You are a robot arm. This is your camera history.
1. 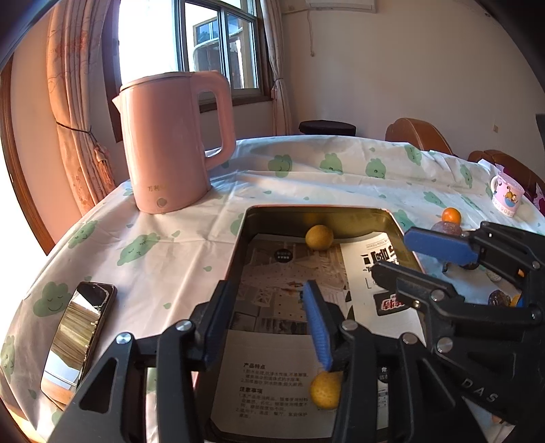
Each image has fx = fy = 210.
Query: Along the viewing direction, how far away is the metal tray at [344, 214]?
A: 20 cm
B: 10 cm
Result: A
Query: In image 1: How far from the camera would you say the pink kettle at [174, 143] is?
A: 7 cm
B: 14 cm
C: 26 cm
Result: C
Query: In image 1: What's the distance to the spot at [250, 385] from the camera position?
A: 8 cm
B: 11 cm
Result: B
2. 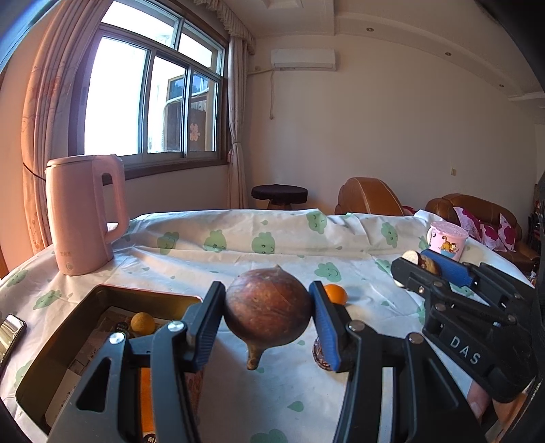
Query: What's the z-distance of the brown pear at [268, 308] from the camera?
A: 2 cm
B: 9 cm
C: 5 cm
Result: B
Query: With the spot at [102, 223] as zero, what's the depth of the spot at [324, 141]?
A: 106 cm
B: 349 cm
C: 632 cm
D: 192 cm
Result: D
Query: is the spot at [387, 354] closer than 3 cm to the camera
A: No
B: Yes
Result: A
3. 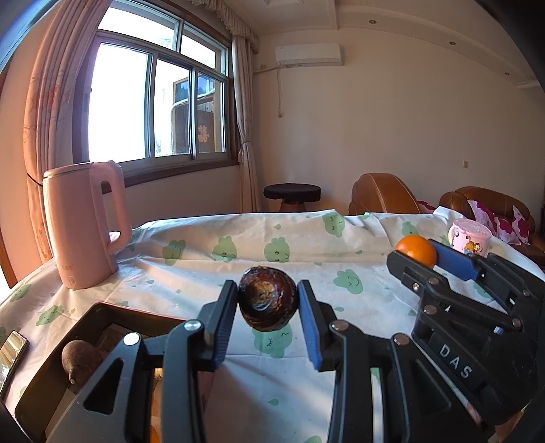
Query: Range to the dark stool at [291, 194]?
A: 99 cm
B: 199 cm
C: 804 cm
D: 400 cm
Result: B
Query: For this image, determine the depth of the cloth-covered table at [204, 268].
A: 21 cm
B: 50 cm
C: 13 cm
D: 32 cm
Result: D
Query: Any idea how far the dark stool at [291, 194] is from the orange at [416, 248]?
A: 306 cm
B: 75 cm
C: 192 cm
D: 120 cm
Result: C
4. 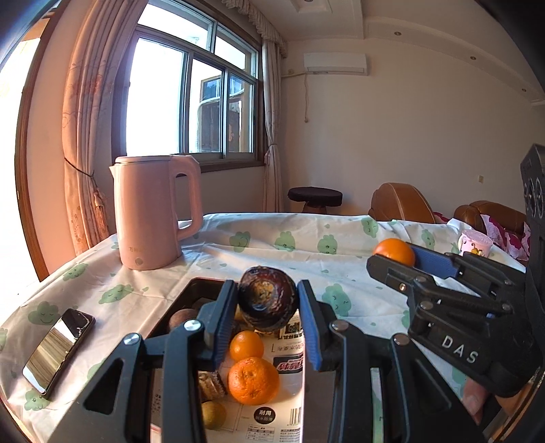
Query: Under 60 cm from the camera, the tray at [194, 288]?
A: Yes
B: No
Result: A
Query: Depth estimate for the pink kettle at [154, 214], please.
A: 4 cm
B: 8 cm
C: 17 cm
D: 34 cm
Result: D
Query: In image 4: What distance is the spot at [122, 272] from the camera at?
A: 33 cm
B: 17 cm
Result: A
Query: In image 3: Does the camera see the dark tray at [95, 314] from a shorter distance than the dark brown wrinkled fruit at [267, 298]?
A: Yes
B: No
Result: B
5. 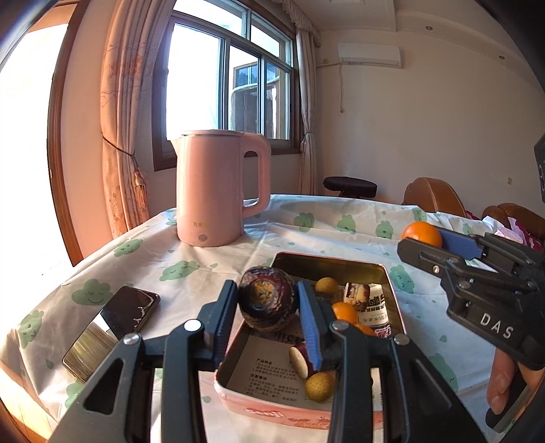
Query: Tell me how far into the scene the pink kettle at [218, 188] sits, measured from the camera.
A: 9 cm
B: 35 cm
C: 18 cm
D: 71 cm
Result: B
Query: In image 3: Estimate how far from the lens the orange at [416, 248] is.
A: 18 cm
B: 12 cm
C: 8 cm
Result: B
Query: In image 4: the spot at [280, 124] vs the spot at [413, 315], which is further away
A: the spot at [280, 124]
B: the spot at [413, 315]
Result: A
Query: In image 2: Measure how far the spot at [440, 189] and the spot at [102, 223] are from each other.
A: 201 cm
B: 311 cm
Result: B
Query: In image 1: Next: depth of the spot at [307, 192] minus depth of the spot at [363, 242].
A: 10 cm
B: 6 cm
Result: A
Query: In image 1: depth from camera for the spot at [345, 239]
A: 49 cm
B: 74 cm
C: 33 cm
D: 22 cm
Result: D
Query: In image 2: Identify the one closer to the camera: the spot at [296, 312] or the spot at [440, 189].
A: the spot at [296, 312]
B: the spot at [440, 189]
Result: A
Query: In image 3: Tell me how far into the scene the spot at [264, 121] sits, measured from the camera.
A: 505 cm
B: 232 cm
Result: B
